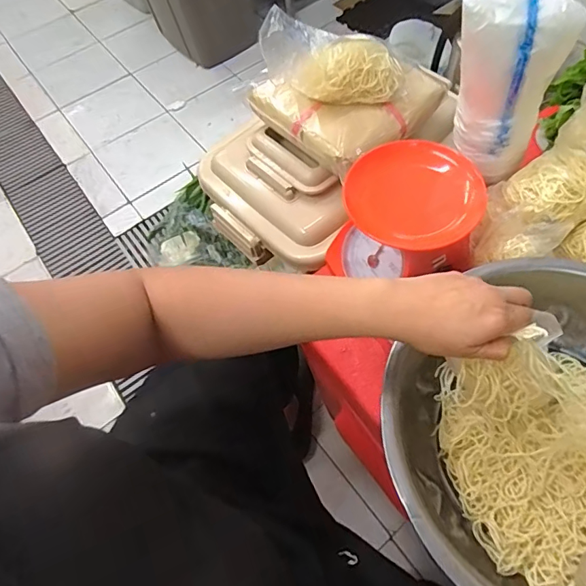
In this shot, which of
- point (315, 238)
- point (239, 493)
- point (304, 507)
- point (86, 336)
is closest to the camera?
point (86, 336)

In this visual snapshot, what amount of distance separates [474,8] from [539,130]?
24.1 cm

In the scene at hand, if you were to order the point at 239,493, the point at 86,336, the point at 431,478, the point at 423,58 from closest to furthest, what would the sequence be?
the point at 86,336 → the point at 431,478 → the point at 239,493 → the point at 423,58

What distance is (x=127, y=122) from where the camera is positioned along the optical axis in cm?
190.2

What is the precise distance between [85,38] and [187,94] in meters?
0.698

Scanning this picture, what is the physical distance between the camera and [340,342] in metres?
0.647

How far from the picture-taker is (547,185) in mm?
557

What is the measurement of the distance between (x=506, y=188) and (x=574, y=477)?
1.124ft

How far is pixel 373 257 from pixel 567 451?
0.311m

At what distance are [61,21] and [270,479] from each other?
8.031ft

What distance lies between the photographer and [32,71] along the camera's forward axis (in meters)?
2.137

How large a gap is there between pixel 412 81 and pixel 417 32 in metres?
0.514

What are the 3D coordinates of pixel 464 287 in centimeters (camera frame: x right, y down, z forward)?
(15.8, -0.6, 42.7)

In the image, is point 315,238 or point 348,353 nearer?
point 348,353

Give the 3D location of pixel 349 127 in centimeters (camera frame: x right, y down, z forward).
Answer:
(8.5, -24.8, 68.6)

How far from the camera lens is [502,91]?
527 millimetres

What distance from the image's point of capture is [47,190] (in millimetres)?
1790

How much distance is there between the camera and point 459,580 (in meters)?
0.406

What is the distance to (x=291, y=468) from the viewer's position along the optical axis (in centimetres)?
69.4

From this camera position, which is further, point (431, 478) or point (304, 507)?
point (304, 507)

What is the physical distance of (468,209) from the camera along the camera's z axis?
51.3 cm

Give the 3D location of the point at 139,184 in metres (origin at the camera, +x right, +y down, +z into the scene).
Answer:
(-0.521, -0.377, 1.657)

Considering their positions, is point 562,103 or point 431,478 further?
point 562,103
